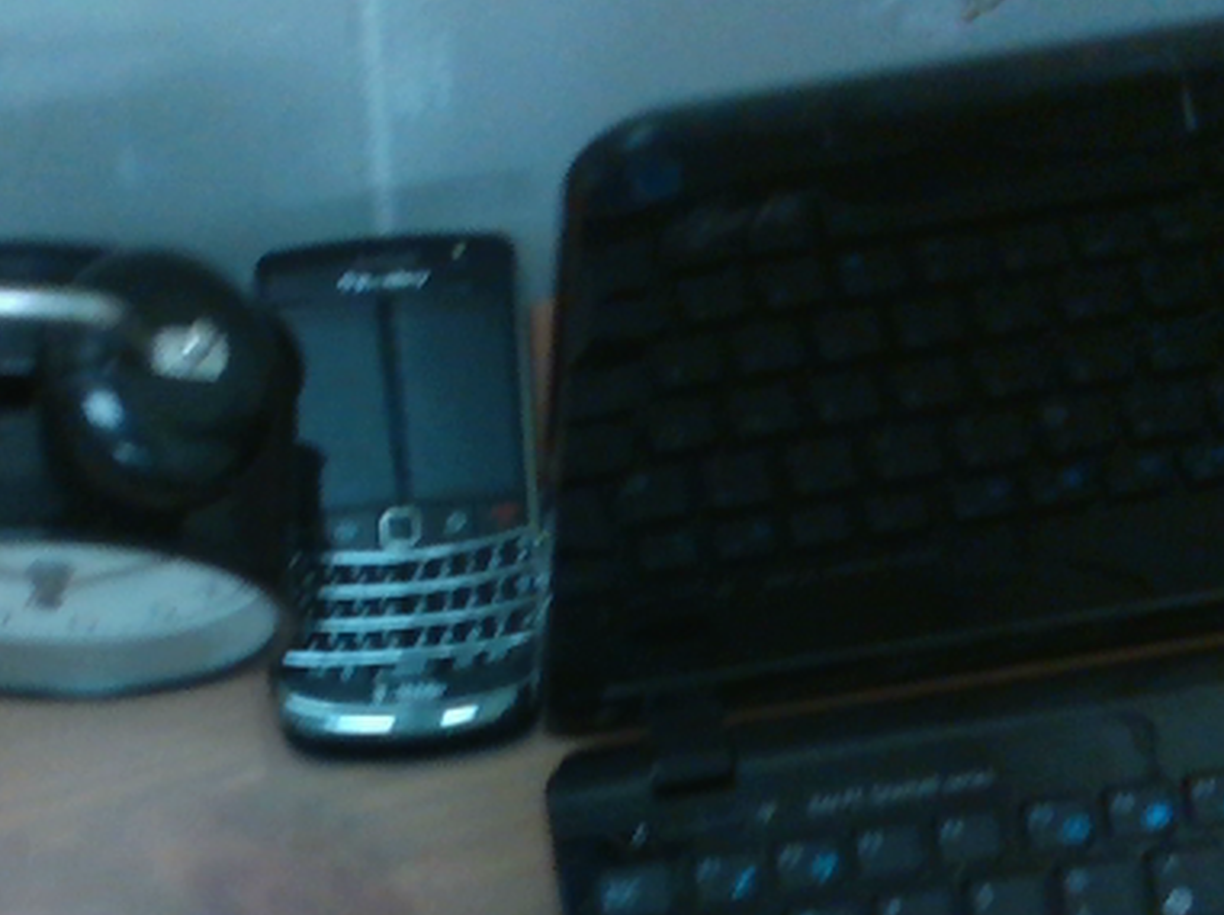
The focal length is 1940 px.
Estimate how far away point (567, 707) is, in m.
0.402
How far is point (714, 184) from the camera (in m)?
0.410
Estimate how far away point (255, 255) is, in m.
0.433
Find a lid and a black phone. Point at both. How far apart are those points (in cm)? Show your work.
Lid: pixel (991, 364), depth ~ 40.4 cm
Black phone: pixel (403, 483), depth ~ 40.4 cm
Difference across the image ~ 12.4 cm
Depth difference = 40.4 - 40.4 = 0.0 cm
Straight-line distance = sqrt(difference across the image**2 + depth difference**2) = sqrt(12.4**2 + 0.0**2) = 12.4 cm
